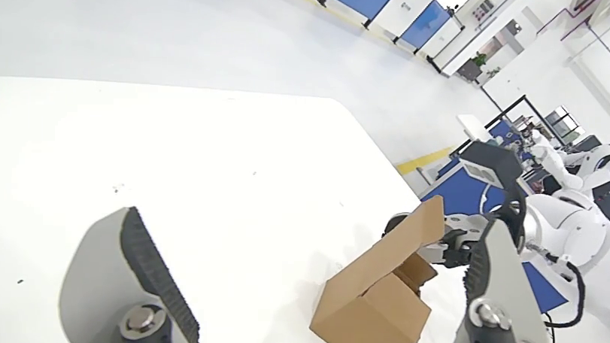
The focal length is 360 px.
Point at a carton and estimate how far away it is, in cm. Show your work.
Position in the image: (370, 313)
Opposite edges: (365, 251), (425, 324)
Size in the image = √((425 - 365)² + (324 - 251)²) = 94 px
Physical size ≈ 9.7 cm
Distance from the camera = focal length × physical size / size in the image = 360 × 9.7 / 94 = 37.1 cm
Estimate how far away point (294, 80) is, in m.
2.520
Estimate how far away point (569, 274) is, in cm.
44.5
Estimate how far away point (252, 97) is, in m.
0.570
